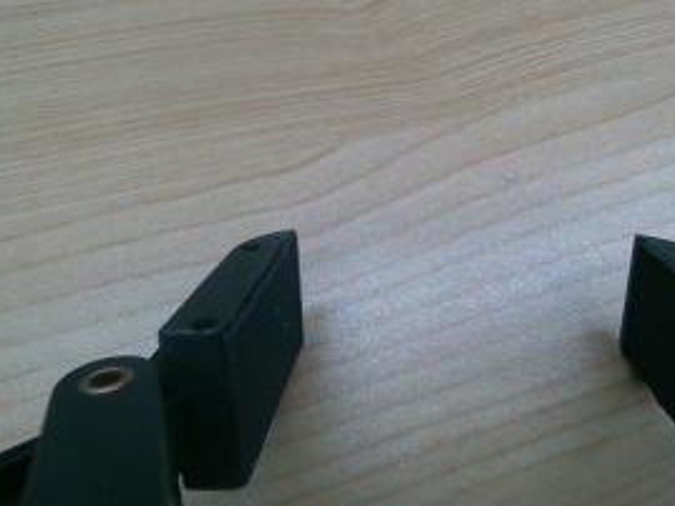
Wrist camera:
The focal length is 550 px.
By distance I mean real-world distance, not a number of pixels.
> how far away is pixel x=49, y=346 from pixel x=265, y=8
10.5cm
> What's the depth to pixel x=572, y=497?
9.2cm
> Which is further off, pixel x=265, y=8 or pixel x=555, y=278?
Pixel x=265, y=8
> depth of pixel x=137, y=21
16.2cm
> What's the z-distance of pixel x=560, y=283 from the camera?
11.1cm
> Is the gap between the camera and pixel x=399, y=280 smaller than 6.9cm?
No
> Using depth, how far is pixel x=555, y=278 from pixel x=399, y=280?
3.3cm
